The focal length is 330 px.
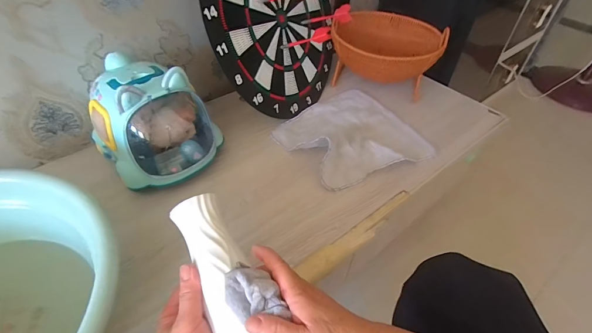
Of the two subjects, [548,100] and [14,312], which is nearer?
[14,312]

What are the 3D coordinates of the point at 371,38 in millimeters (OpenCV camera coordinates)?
(213, -357, 918)

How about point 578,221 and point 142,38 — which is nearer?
point 142,38

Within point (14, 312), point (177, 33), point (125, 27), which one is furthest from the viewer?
point (177, 33)

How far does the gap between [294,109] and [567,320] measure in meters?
1.29

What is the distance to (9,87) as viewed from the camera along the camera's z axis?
0.54 meters

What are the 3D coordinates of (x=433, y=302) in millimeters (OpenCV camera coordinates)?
(161, 160, 384)

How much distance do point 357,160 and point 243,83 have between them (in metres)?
0.26

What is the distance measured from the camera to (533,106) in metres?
1.54

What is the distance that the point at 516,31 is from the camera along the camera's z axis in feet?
4.22

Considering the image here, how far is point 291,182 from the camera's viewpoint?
604 mm

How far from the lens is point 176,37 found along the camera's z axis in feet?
2.17

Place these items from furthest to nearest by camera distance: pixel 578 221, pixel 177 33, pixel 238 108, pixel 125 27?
pixel 578 221 > pixel 238 108 > pixel 177 33 > pixel 125 27

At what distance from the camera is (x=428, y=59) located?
734 mm

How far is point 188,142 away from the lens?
1.859 ft

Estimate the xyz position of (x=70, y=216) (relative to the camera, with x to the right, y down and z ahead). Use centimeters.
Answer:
(-28.2, 6.3, 40.9)

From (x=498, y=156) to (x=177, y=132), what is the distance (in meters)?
1.21

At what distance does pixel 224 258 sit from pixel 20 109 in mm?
493

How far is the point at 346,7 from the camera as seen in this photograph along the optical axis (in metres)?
0.66

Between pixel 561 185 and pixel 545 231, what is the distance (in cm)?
23.1

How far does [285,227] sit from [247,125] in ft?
0.91

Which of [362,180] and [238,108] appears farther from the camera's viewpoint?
[238,108]

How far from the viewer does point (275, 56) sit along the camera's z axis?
67.2cm
